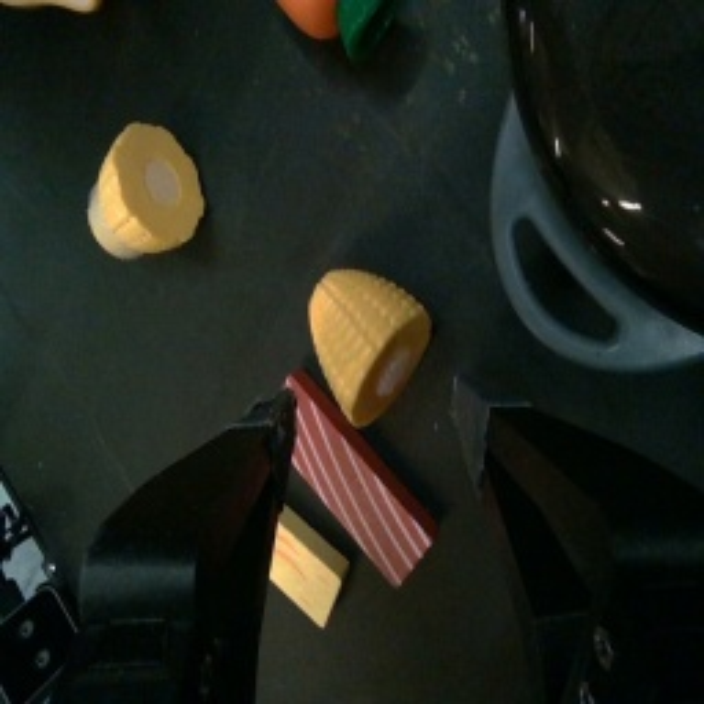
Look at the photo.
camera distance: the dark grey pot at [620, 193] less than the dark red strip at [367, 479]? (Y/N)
Y
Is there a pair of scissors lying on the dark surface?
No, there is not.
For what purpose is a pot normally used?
Cooking food.
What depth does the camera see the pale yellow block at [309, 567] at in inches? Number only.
7.7
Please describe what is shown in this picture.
Two jaws of a black gripper extend over a dark surface holding two pieces of toy corn, a red block with pale stripes, a pale yellow block, and part of a grey-handled dark pot.
